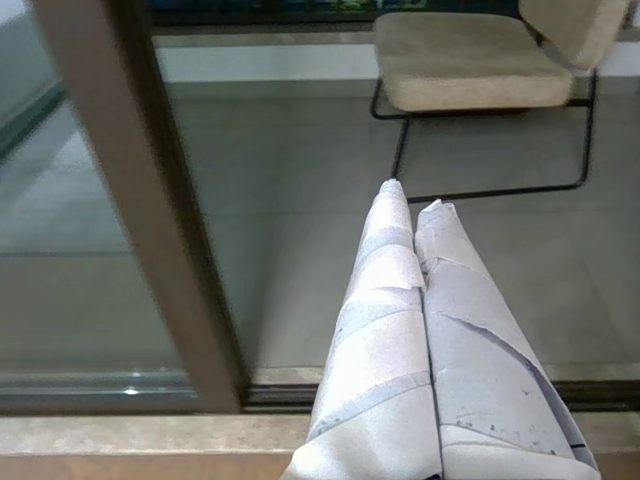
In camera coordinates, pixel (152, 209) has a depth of 0.73 meters.
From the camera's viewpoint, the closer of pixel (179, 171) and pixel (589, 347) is pixel (179, 171).
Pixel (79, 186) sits 1.75 meters from the camera.
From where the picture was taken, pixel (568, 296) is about 1.28 meters away.
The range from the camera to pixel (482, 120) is 1.94 meters.
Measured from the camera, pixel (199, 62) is 2.24 meters away.
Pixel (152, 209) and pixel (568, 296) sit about 1.06 meters from each other.
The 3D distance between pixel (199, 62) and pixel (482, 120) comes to 1.21 meters.
